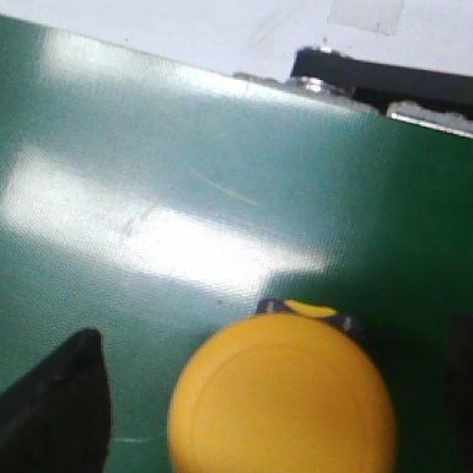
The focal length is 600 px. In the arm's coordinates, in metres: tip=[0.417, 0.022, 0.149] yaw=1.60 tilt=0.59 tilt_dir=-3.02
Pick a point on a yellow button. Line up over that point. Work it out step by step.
Yellow button: pixel (280, 422)
Where the gripper would land: (285, 370)
Gap right in the picture: about -0.001 m
Gap up in the picture: about -0.009 m
Picture right, in the arm's axes = (cos(yaw), sin(yaw)) = (cos(1.60), sin(1.60)) = (-0.029, 1.000)
Picture up, in the arm's axes = (-sin(yaw), cos(yaw)) = (-1.000, -0.029)
Move = gap right * picture right + gap up * picture up = -0.001 * (-0.029, 1.000) + (-0.009) * (-1.000, -0.029) = (0.009, -0.001) m
Target = tip + move = (0.417, 0.022) + (0.009, -0.001) = (0.426, 0.021) m
Length of the move = sqrt(0.009^2 + (-0.001)^2) = 0.009 m
Lined up to begin with (within 0.02 m)? 0.009 < 0.02, so yes
